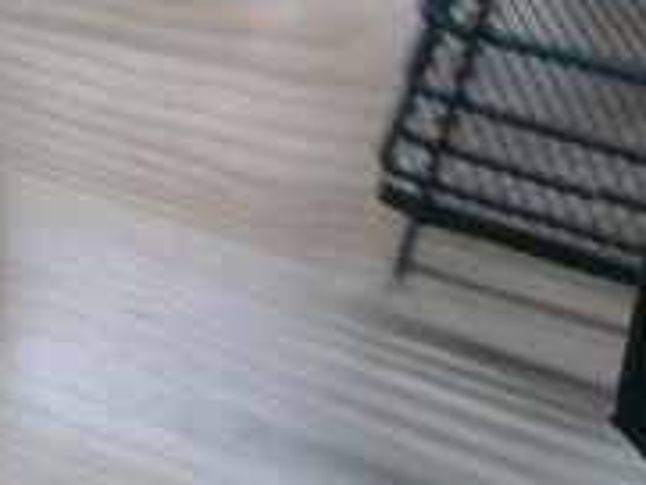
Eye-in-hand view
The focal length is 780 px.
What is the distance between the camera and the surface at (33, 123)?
20.6 cm, roughly.

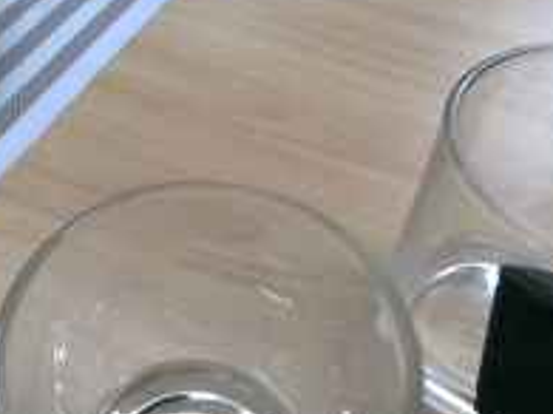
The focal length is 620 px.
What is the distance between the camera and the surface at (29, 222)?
21.7 cm, roughly.

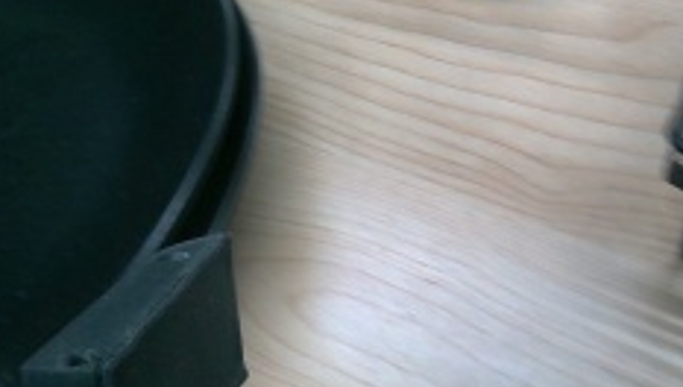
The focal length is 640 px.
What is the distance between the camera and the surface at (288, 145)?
19.7 cm, roughly.

